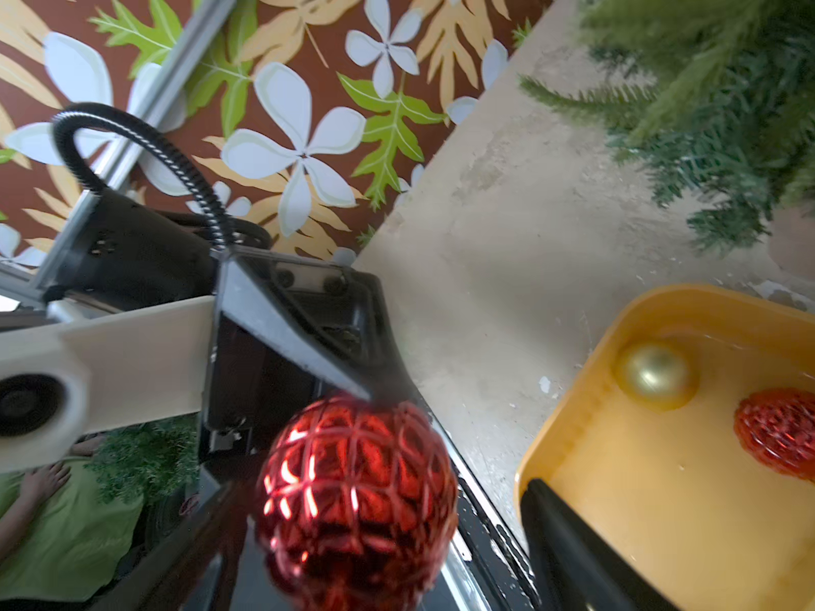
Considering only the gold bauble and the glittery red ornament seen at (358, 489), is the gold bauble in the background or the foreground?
the background
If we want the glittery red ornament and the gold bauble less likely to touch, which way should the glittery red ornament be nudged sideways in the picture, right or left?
left
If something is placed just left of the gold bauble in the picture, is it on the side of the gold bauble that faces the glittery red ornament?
yes
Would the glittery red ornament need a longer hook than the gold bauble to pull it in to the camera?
no
